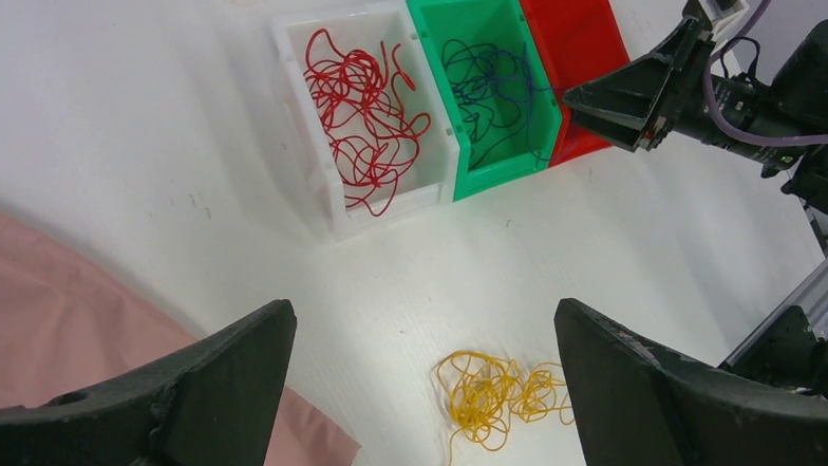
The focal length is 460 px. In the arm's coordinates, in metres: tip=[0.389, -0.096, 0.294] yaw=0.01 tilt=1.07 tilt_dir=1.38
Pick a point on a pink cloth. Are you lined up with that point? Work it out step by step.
Pink cloth: at (69, 330)
Where the gripper would land if it went straight down: (318, 315)
Offset right in the image ≈ -0.179 m
Offset up in the image ≈ -0.012 m
Image right, in the arm's axes = (cos(yaw), sin(yaw)) = (cos(0.01), sin(0.01)) = (1.000, 0.010)
Image up, in the arm's axes = (-sin(yaw), cos(yaw)) = (-0.010, 1.000)
Move = offset right · image right + offset up · image up = -0.179 · (1.000, 0.010) + (-0.012) · (-0.010, 1.000) = (-0.179, -0.014) m
New position = tip + move = (0.389, -0.096) + (-0.179, -0.014) = (0.210, -0.110) m
Length of the move = √((-0.179)² + (-0.014)²) = 0.180 m
Lined up (within 0.02 m)? 0.180 ≥ 0.02, so no
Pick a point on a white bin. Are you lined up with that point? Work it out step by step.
White bin: at (368, 24)
Where the gripper would land if it went straight down: (318, 315)
Offset right in the image ≈ 0.023 m
Offset up in the image ≈ 0.242 m
Image right, in the arm's axes = (cos(yaw), sin(yaw)) = (cos(0.01), sin(0.01)) = (1.000, 0.010)
Image up, in the arm's axes = (-sin(yaw), cos(yaw)) = (-0.010, 1.000)
Move = offset right · image right + offset up · image up = 0.023 · (1.000, 0.010) + 0.242 · (-0.010, 1.000) = (0.021, 0.242) m
New position = tip + move = (0.389, -0.096) + (0.021, 0.242) = (0.410, 0.146) m
Length of the move = √(0.021² + 0.242²) = 0.243 m
Lined up (within 0.02 m)? 0.243 ≥ 0.02, so no
